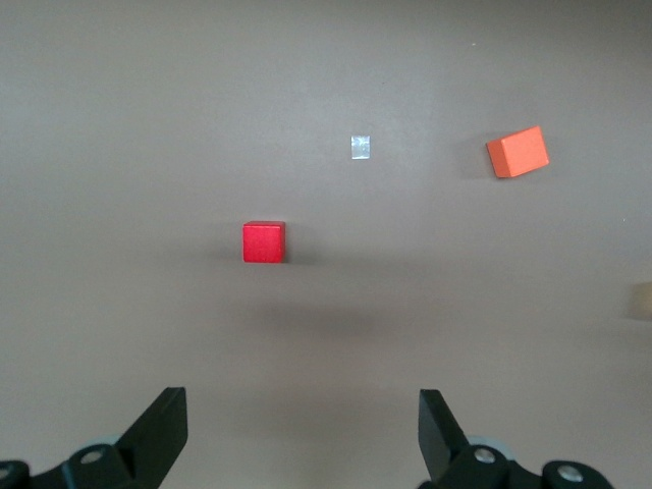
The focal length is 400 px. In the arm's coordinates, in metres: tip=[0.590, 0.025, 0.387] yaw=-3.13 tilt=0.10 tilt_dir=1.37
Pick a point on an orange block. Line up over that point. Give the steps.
Orange block: pixel (517, 153)
Spot straight below the gripper: (327, 240)
Error right in the image ≈ 0.233 m
Error up in the image ≈ 0.112 m
Image right, in the arm's axes = (cos(yaw), sin(yaw)) = (cos(-3.13), sin(-3.13)) = (-1.000, -0.012)
Image up, in the arm's axes = (-sin(yaw), cos(yaw)) = (0.012, -1.000)
Move = error right · image right + error up · image up = 0.233 · (-1.000, -0.012) + 0.112 · (0.012, -1.000) = (-0.232, -0.115) m
Target = tip + move = (0.590, 0.025) + (-0.232, -0.115) = (0.358, -0.090) m
Length of the move = √((-0.232)² + (-0.115)²) = 0.259 m
Lined up before moving (within 0.02 m)? 0.259 ≥ 0.02, so no
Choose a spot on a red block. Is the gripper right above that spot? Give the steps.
Red block: pixel (263, 236)
Spot straight below the gripper: (327, 240)
Error right in the image ≈ -0.080 m
Error up in the image ≈ 0.015 m
Image right, in the arm's axes = (cos(yaw), sin(yaw)) = (cos(-3.13), sin(-3.13)) = (-1.000, -0.012)
Image up, in the arm's axes = (-sin(yaw), cos(yaw)) = (0.012, -1.000)
Move = error right · image right + error up · image up = -0.080 · (-1.000, -0.012) + 0.015 · (0.012, -1.000) = (0.080, -0.014) m
Target = tip + move = (0.590, 0.025) + (0.080, -0.014) = (0.670, 0.011) m
Length of the move = √(0.080² + (-0.014)²) = 0.081 m
Lined up (within 0.02 m)? 0.081 ≥ 0.02, so no
